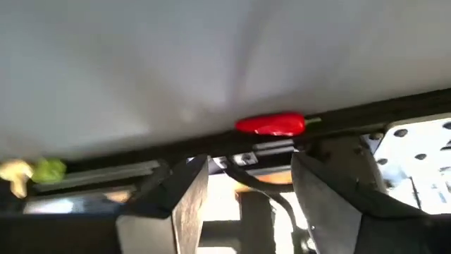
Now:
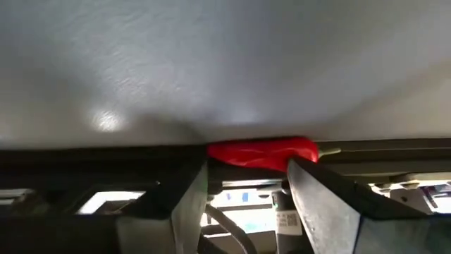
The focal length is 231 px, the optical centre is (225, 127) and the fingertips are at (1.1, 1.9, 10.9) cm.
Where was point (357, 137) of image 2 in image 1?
[341, 104]
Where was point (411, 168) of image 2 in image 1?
[389, 118]
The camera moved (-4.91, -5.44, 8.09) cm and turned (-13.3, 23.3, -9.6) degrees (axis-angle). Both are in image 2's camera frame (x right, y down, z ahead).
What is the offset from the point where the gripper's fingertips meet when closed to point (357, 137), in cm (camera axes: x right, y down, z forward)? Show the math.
Same point in image 1: (341, 104)
Lens distortion: small
Without the rotation = (341, 104) rotated by (13.3, -23.3, 9.6) degrees = (247, 64)
Parallax in x = 247 − 357 = -110 px
Pixels from centre = 247 − 225 = 22 px
Depth = (focal length × move right − pixels from centre × move ahead) ÷ parallax = (231 × (-4.91) − 22 × 8.09) ÷ (-110) = (-1134.21 − 177.98) ÷ (-110) = -1312.19 ÷ (-110) = 11.9 cm
Right of the camera = (x − centre x) × depth ÷ focal length = (357 − 225) × 11.9 ÷ 231 = 6.8 cm
Down from the camera = (y − centre y) × depth ÷ focal length = (137 − 127) × 11.9 ÷ 231 = 0.5 cm
From the fingertips = (right, down, depth) − fingertips = (6.8, 0.5, 11.9) − (1.1, 1.9, 10.9) = (5.7, -1.4, 1.0) cm
If I closed now, would that point be between the fingertips? no
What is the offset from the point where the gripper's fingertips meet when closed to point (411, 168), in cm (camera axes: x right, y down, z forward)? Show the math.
Same point in image 1: (389, 118)
Lens distortion: small
Without the rotation = (389, 118) rotated by (13.3, -23.3, 9.6) degrees = (280, 85)
Parallax in x = 280 − 411 = -131 px
Pixels from centre = 280 − 225 = 55 px
Depth = (focal length × move right − pixels from centre × move ahead) ÷ parallax = (231 × (-4.91) − 55 × 8.09) ÷ (-131) = (-1134.21 − 444.95) ÷ (-131) = -1579.16 ÷ (-131) = 12.1 cm
Right of the camera ≈ 9.9 cm
Down from the camera ≈ 2.2 cm
From the fingertips = (right, down, depth) − fingertips = (9.9, 2.2, 12.1) − (1.1, 1.9, 10.9) = (8.8, 0.3, 1.2) cm
If I closed now, would that point be between the fingertips? no
